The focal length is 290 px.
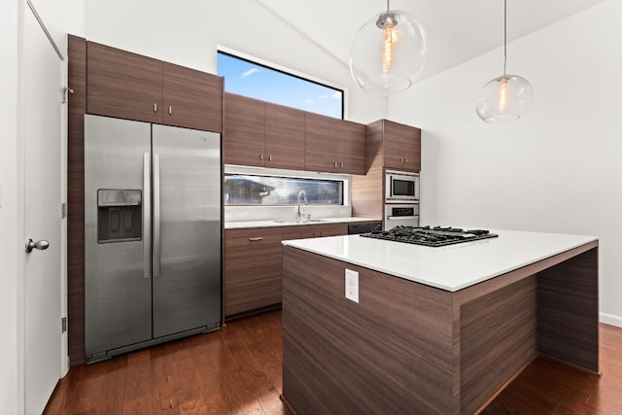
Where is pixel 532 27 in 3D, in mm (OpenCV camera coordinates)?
(2347, -1909, 3088)

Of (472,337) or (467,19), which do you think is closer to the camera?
(472,337)

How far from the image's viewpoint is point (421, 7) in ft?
10.3

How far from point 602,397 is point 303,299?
1.88 m

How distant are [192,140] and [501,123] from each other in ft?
11.2

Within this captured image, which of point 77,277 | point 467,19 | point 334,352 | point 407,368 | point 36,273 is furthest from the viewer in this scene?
point 467,19

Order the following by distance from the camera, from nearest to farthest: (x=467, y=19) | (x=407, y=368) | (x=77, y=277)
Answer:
1. (x=407, y=368)
2. (x=77, y=277)
3. (x=467, y=19)

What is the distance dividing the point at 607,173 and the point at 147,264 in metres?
4.09

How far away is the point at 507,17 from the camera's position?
3.03m

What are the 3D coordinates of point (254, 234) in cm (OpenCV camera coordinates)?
(-56, 27, 286)

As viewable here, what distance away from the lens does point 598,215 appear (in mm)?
2738

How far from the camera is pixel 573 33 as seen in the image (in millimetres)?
2867

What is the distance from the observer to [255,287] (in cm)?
287

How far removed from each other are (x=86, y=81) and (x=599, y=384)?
13.0 feet

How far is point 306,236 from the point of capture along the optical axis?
3.19m

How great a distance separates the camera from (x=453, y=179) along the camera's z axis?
13.0ft

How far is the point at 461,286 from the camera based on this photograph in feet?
2.73

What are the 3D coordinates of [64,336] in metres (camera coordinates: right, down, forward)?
(-1.64, 0.86, 1.94)

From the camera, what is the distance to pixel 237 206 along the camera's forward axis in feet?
11.2

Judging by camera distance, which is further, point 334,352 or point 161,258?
point 161,258

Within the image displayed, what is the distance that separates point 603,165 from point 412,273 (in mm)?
3016

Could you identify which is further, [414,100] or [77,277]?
[414,100]

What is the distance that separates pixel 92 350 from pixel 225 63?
3099mm
